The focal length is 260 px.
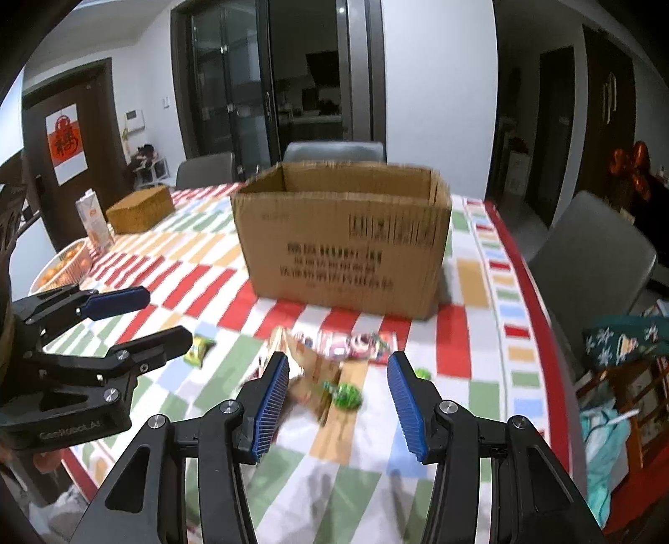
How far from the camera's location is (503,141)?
249.6 centimetres

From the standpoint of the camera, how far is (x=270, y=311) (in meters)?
0.330

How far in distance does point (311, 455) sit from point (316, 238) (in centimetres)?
20.8

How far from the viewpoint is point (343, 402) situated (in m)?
0.215

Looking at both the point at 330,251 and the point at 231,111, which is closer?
the point at 330,251

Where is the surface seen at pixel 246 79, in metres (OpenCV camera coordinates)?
(-0.622, -1.405, 1.230)

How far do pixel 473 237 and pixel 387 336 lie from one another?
313 mm

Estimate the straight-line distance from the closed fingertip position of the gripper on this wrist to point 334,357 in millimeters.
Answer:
144

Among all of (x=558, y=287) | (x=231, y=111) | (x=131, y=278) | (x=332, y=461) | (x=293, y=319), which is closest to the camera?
(x=332, y=461)

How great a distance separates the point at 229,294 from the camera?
0.361 m

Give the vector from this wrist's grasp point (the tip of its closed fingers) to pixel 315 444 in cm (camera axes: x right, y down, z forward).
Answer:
(-2.2, 10.3, 7.1)

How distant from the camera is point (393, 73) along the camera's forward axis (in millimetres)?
956

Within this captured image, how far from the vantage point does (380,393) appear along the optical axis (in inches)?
9.33

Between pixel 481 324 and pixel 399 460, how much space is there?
19.7 cm

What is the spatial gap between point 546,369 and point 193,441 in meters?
0.343

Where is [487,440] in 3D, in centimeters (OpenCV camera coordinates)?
(4.9, 5.0, 6.3)

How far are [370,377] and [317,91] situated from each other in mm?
3888

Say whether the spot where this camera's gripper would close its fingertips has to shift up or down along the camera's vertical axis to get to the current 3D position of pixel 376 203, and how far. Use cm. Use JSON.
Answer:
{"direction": "up", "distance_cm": 11.1}

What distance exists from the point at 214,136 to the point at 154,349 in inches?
82.38

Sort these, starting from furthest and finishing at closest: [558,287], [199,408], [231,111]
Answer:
1. [231,111]
2. [558,287]
3. [199,408]

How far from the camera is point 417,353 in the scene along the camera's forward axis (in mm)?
270

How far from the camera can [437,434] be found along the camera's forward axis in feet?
0.228

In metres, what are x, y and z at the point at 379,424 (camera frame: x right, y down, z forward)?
(0.038, 0.125, 0.213)

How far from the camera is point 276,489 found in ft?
0.544

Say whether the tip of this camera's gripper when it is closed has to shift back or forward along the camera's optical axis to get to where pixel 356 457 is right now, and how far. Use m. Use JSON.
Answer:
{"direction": "forward", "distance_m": 0.060}

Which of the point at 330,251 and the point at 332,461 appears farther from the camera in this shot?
the point at 330,251
